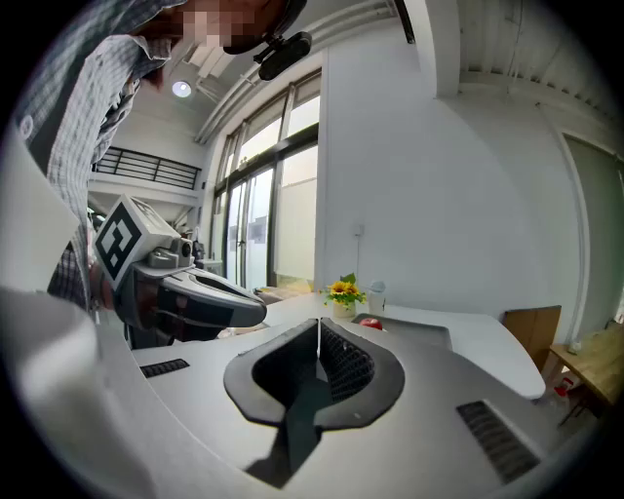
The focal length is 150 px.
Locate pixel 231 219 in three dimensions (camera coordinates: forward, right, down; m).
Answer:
(2.873, -1.848, -0.614)

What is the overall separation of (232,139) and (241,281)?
4.112 metres

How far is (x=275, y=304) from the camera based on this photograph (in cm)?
82.5

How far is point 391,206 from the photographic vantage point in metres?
0.938

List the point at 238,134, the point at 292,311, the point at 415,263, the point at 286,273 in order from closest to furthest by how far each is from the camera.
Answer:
1. the point at 292,311
2. the point at 415,263
3. the point at 286,273
4. the point at 238,134

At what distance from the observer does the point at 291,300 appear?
2.998 ft

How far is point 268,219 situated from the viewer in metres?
2.078

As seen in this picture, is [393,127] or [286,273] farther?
[286,273]

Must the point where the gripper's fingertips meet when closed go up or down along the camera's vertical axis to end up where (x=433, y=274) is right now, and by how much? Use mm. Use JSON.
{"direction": "down", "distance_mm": 108}

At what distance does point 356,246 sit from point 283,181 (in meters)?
1.624

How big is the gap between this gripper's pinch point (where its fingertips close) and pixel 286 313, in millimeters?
680

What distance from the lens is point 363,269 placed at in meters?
1.034

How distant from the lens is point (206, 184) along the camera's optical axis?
3343 mm

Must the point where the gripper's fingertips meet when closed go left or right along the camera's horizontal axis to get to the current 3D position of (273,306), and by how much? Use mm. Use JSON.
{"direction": "left", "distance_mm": 247}

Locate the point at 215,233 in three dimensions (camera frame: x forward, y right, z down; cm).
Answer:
(331.4, -259.0, -38.1)

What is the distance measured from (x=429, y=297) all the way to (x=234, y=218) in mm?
3287

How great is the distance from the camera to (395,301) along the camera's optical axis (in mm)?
888

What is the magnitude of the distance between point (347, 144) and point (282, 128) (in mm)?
1686

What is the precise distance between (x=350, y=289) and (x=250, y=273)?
2160mm

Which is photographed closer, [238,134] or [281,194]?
[281,194]

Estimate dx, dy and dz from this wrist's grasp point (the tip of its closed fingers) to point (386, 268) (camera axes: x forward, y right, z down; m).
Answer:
(0.834, 0.473, 0.084)

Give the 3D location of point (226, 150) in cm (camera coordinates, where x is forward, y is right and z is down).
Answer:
(352.5, -272.4, -293.2)

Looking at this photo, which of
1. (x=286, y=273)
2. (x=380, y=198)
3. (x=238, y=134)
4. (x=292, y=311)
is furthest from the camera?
(x=238, y=134)

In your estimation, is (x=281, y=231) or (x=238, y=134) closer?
(x=281, y=231)

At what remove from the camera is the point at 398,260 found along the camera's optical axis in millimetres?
901

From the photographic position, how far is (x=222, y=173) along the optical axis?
3457 mm

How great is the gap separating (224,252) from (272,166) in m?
2.060
